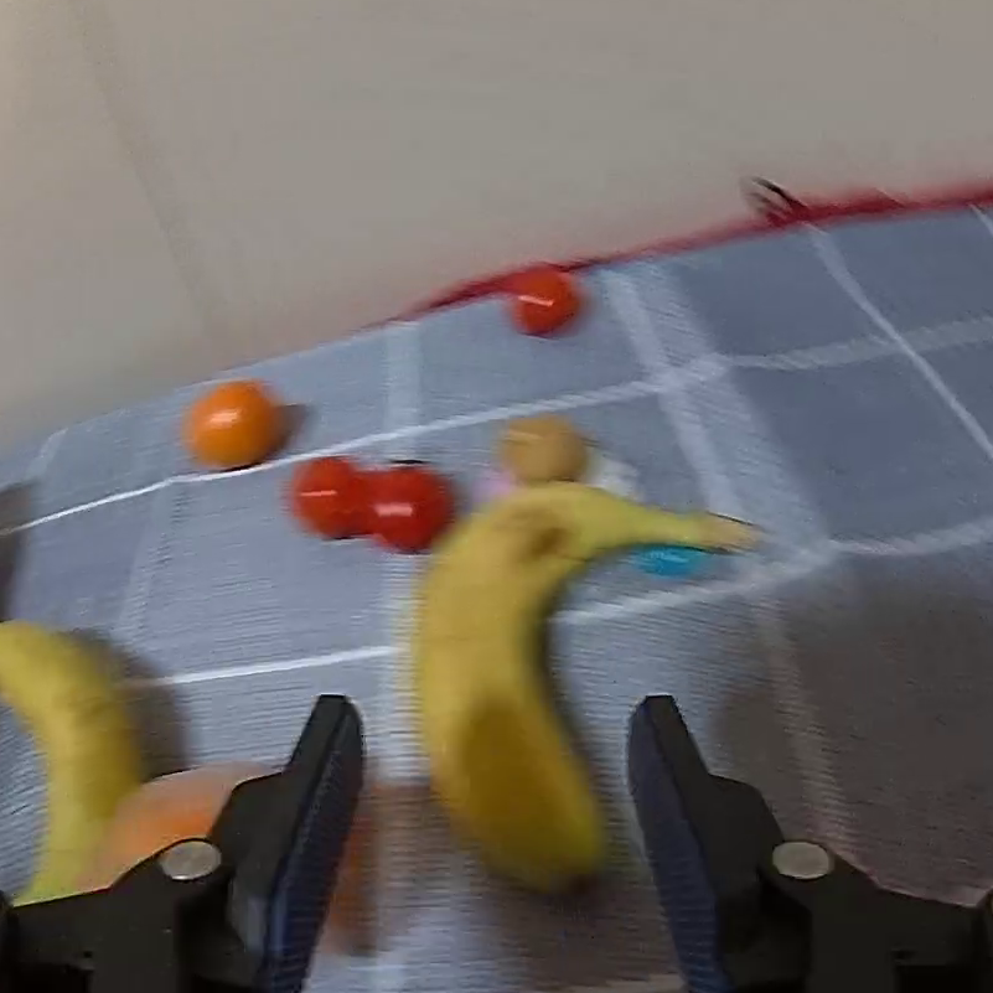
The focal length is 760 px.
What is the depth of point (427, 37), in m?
0.307
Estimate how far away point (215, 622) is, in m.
0.245
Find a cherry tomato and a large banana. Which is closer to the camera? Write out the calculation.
Cherry tomato: pixel (409, 502), depth ≈ 24.1 cm
Large banana: pixel (512, 782), depth ≈ 15.9 cm
Depths: 15.9 < 24.1
Closer to the camera: large banana
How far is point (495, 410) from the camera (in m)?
0.299
